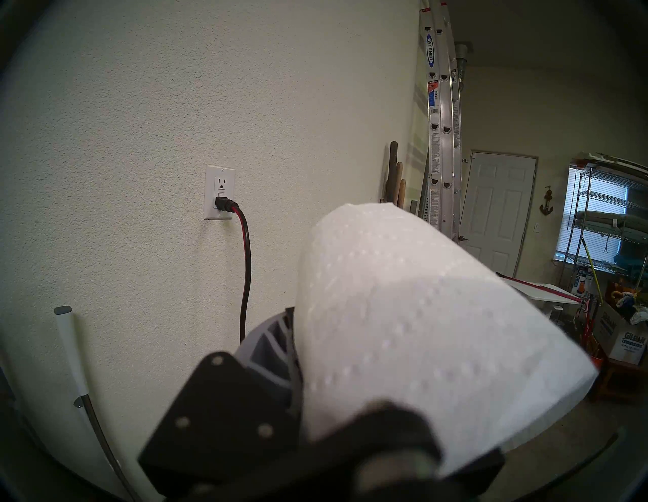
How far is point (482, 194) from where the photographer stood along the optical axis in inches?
123.33

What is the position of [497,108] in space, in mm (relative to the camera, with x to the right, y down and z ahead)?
(2311, -1790, 2806)

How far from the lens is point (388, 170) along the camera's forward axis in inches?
46.83

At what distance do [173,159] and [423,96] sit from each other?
5.290ft

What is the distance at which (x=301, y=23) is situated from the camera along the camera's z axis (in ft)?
1.904

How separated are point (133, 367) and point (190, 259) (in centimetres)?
24.8

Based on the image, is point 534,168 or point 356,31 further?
point 534,168

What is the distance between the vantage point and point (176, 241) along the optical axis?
0.468 m

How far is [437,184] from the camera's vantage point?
4.363 feet

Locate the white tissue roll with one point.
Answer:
[403,315]

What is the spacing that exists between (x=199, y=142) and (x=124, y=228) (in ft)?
0.699

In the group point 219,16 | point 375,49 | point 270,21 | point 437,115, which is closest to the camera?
point 219,16

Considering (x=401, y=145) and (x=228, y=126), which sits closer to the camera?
(x=228, y=126)

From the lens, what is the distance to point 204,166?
0.481 m

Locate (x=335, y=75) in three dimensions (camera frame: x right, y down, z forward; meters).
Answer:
(0.047, -0.547, 0.740)

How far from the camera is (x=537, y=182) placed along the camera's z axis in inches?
106.37

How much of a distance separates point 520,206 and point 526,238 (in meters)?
0.431

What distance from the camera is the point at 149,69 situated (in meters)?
0.348
